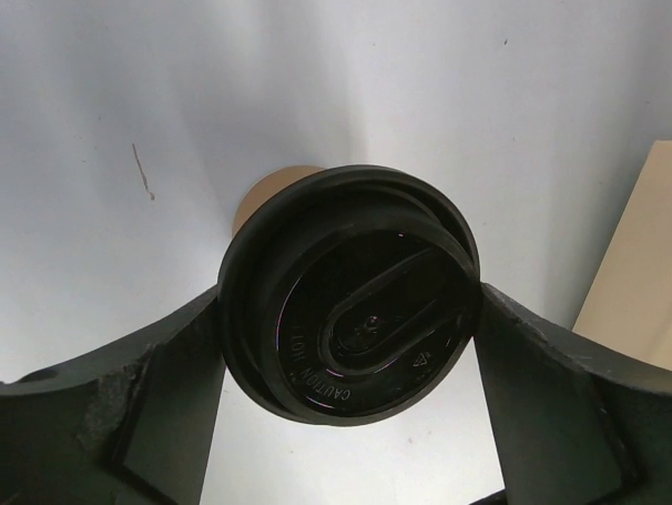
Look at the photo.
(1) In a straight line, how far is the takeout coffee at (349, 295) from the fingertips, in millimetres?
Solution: 28mm
